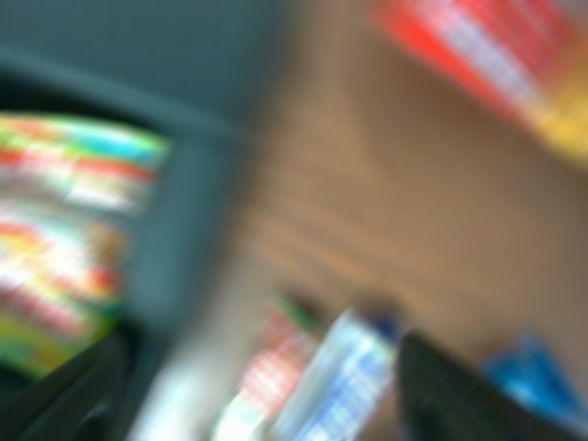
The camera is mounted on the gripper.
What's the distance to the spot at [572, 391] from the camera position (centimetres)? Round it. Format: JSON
{"answer_cm": 32}
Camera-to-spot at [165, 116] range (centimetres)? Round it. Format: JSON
{"answer_cm": 19}
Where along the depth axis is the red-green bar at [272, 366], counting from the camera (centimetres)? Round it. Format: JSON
{"answer_cm": 27}
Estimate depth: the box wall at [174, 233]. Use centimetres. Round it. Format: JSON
{"answer_cm": 27}
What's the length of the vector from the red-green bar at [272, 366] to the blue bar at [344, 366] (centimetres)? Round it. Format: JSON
{"answer_cm": 5}
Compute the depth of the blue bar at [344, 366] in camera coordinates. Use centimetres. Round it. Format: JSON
{"answer_cm": 27}
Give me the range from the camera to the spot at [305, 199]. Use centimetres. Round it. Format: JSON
{"answer_cm": 28}
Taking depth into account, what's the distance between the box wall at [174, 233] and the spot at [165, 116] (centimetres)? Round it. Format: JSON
{"answer_cm": 10}
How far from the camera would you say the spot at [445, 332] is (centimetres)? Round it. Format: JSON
{"answer_cm": 30}
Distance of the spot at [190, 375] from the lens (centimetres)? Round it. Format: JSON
{"answer_cm": 29}
